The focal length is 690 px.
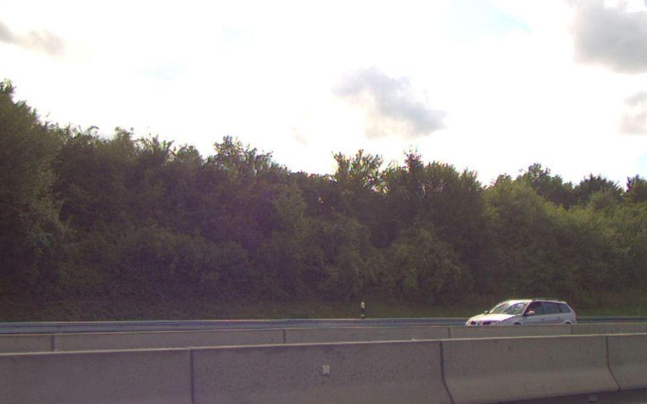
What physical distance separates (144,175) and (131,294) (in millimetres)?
6903

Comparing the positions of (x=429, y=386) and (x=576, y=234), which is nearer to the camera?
(x=429, y=386)

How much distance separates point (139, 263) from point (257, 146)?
12513 millimetres

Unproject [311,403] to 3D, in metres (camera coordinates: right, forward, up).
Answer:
(-0.14, 7.42, -2.12)

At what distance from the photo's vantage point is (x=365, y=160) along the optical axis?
43851 millimetres

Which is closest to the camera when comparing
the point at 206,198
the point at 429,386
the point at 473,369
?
the point at 429,386

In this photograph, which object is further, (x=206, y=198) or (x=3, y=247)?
(x=206, y=198)

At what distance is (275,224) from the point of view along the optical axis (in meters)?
36.3

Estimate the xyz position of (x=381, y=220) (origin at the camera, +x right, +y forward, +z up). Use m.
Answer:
(3.35, 42.12, -1.11)

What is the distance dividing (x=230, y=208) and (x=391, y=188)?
1105cm

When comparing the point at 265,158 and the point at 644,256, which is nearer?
the point at 265,158

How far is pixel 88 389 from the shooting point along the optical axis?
19.9 ft

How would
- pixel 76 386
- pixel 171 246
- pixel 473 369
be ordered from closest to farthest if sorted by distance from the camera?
1. pixel 76 386
2. pixel 473 369
3. pixel 171 246

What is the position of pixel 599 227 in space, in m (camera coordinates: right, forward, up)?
(19.33, 51.83, -1.90)

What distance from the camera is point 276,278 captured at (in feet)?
107

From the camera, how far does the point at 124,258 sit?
2803 cm

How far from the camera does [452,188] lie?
4106 cm

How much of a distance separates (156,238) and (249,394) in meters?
21.5

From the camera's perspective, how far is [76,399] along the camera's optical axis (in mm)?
5983

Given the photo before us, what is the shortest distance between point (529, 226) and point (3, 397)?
45.9 metres

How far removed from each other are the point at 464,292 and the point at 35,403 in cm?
3690

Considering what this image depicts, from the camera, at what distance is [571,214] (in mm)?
50400

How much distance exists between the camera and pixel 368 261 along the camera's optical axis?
37.0 meters
